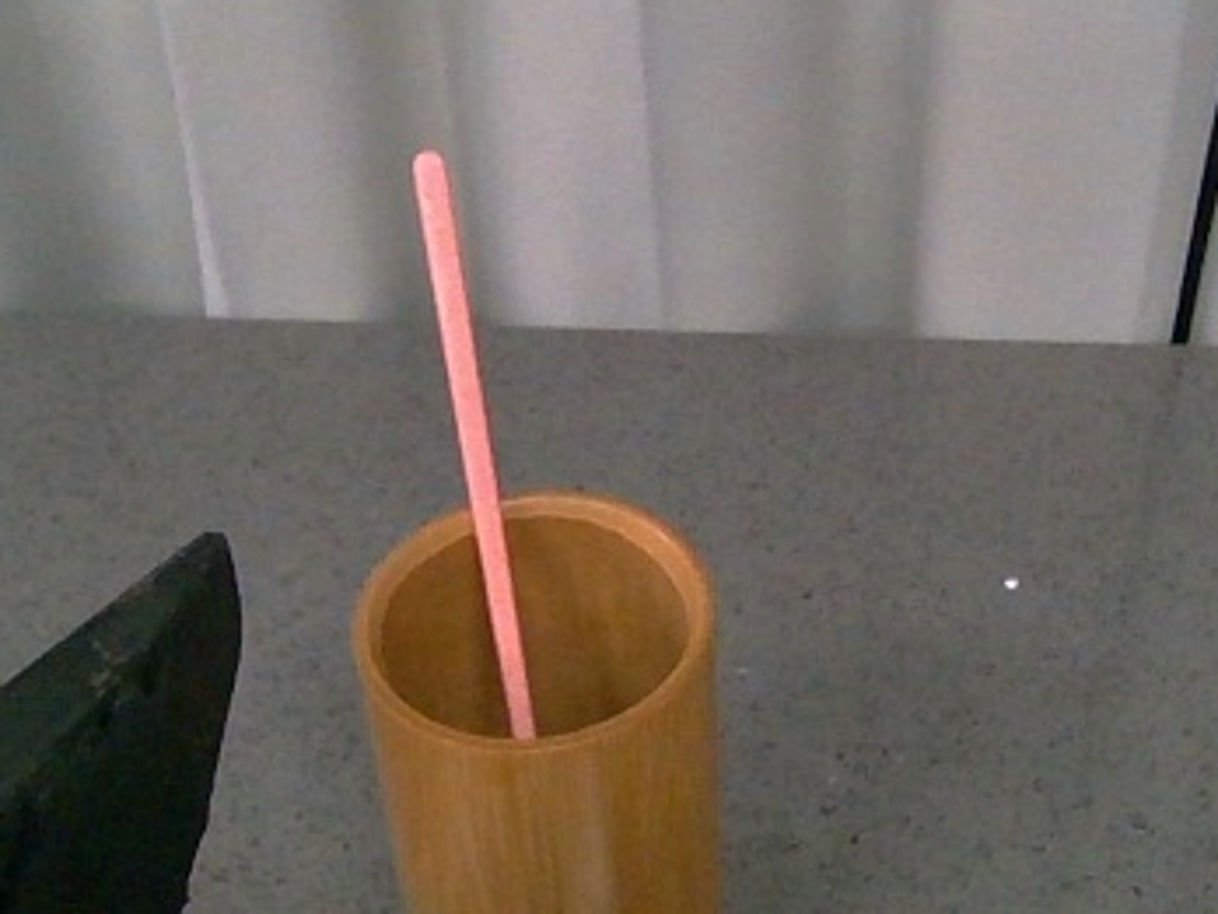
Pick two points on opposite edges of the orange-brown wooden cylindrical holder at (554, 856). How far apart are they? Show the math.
True span ~ 7.4 cm
Edge pixels: (384, 796), (716, 785)
Apparent span = sqrt((716 - 384)**2 + (796 - 785)**2) = 332 px
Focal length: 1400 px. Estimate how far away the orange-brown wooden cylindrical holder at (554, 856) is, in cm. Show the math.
Distance from the camera = focal length * true span / apparent span = 1400 * 7.4 / 332 = 31.2 cm
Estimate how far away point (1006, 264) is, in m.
0.628
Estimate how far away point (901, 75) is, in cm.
60.3
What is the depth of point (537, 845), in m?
0.289
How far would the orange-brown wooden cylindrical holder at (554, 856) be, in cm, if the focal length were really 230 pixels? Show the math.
Distance from the camera = focal length * true span / apparent span = 230 * 7.4 / 332 = 5.1 cm
